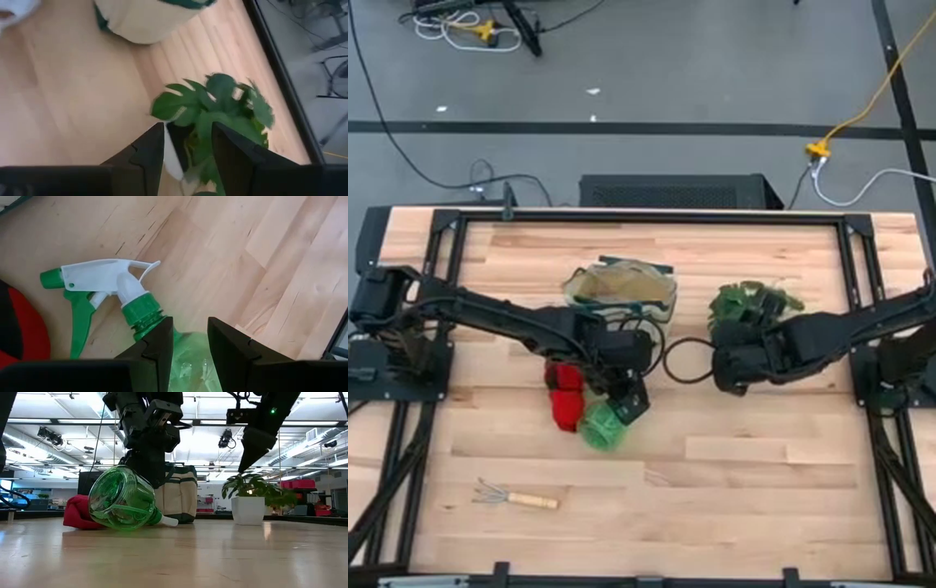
Which way is the plant seen at 218,109 from the gripper, left or right? -> right
Forward gap along the tool axis between gripper tips and the plant seen at 218,109 in centimeters? Leave out the unit. -> 3.2
